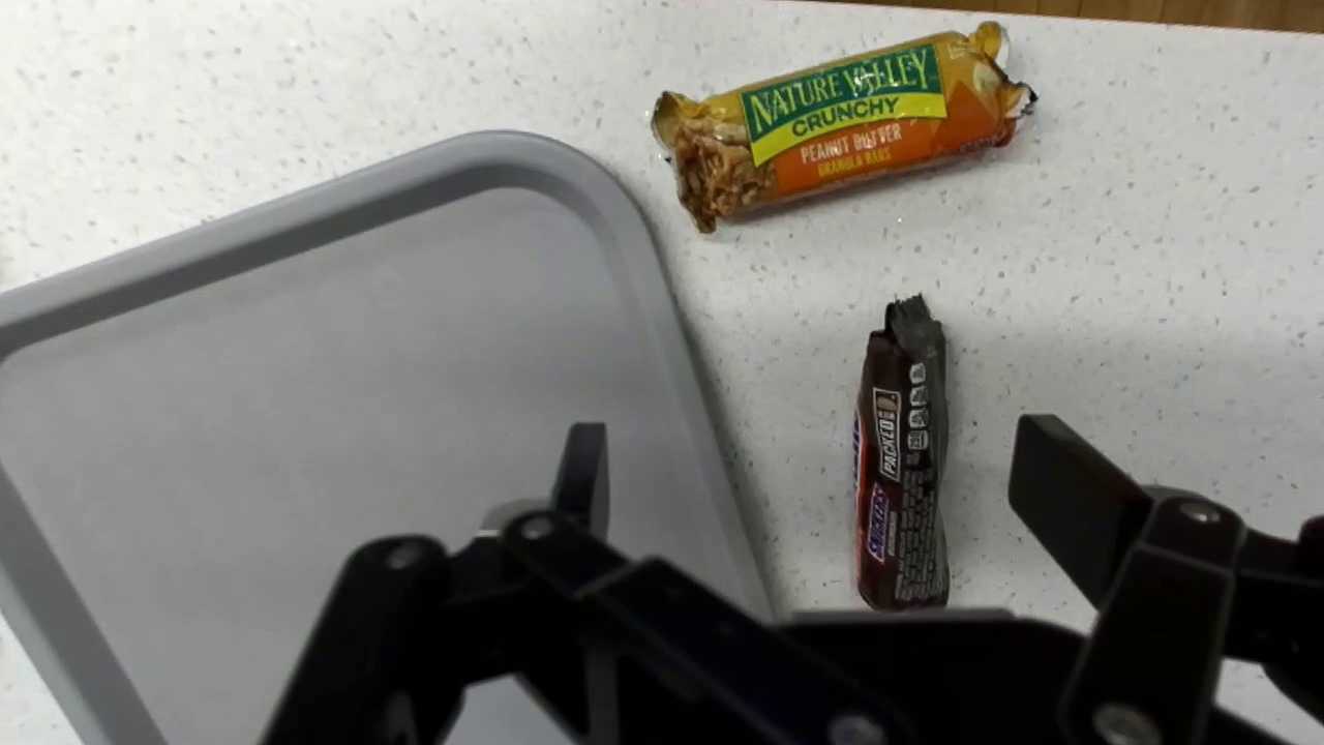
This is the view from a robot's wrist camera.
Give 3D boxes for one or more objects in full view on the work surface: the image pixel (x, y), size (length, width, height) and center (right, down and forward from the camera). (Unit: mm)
1. orange granola bar: [930, 99]; [123, 45, 27]; [62, -89, 265] mm
2. brown snickers bar: [900, 435]; [122, 34, 32]; [93, 33, 297] mm

